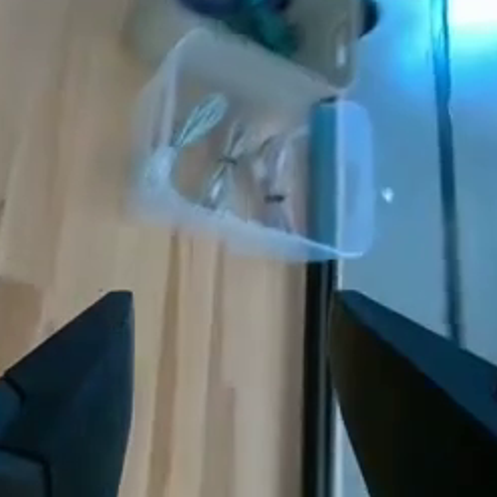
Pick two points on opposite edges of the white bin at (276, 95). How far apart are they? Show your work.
Actual size ~ 20.8 cm
Edge pixels: (138, 109), (376, 196)
Apparent size = sqrt((376 - 138)**2 + (196 - 109)**2) = 253 px
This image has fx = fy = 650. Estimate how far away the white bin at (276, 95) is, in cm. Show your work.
Distance from the camera = focal length * actual size / apparent size = 650 * 20.8 / 253 = 53.4 cm
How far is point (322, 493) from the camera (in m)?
0.52
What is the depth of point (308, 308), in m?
0.57
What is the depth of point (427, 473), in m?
0.07
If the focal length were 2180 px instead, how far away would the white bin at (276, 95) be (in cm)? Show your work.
Distance from the camera = focal length * actual size / apparent size = 2180 * 20.8 / 253 = 179.2 cm
